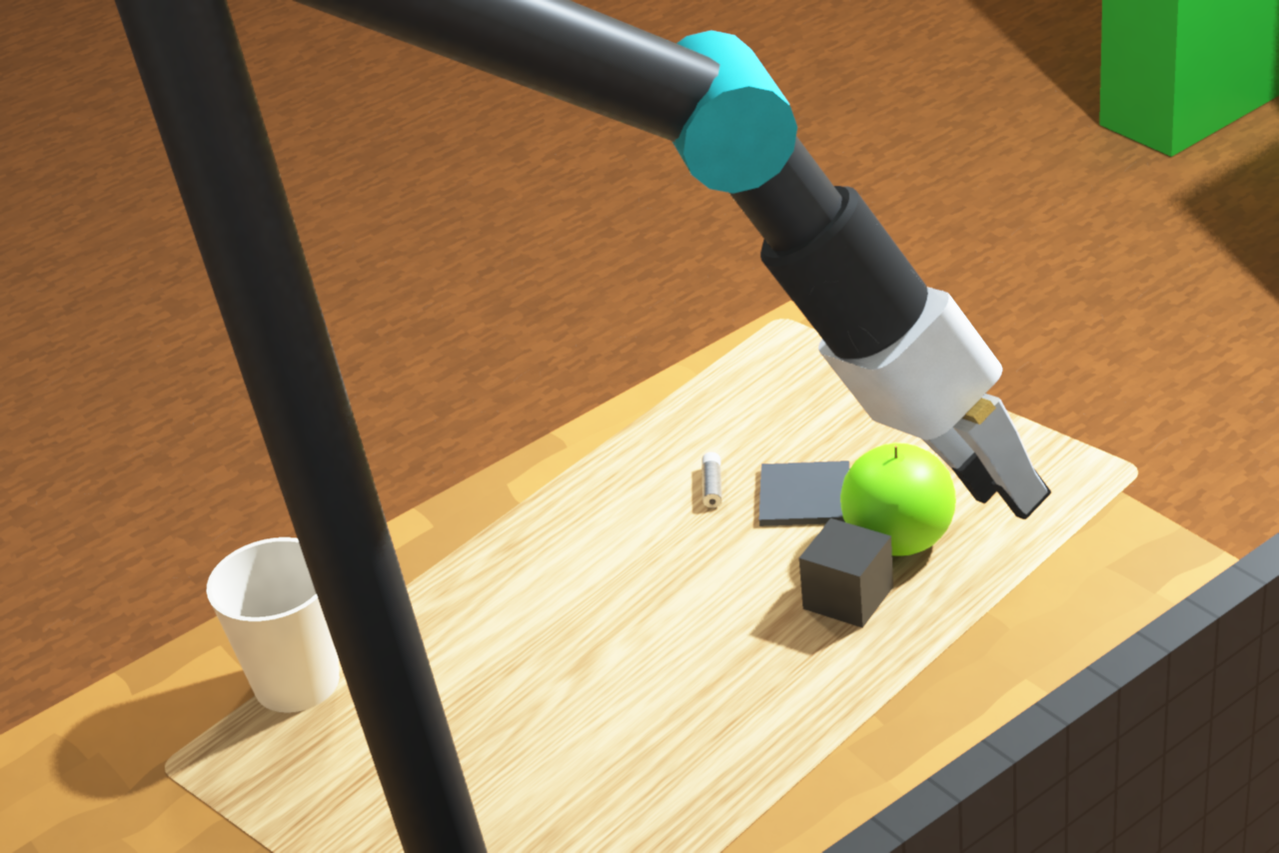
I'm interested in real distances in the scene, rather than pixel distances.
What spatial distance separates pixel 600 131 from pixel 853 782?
2245mm

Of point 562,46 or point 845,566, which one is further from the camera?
point 845,566

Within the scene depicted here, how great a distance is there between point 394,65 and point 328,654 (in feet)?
7.926

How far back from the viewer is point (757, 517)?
167.5 centimetres

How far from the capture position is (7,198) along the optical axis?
11.825 ft

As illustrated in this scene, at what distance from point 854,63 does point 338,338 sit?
3.327 ft

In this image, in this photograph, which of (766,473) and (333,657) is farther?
(766,473)

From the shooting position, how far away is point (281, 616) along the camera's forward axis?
1.494 m

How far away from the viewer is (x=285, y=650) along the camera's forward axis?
1.516m

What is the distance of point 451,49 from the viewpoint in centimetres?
96.3

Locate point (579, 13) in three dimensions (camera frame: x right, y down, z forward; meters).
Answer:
(-0.026, -0.179, 0.993)

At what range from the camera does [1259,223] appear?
319.0 cm

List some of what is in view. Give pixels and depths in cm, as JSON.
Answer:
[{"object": "cube", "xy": [846, 572], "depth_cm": 154.6}, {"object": "tile", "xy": [801, 492], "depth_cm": 168.3}]

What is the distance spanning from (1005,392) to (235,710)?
5.181 ft

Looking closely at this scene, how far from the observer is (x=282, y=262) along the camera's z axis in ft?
3.173

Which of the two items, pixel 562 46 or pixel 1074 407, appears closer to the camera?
pixel 562 46

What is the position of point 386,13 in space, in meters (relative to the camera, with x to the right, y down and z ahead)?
(-0.103, -0.169, 0.936)

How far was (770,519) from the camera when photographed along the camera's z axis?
1.663m
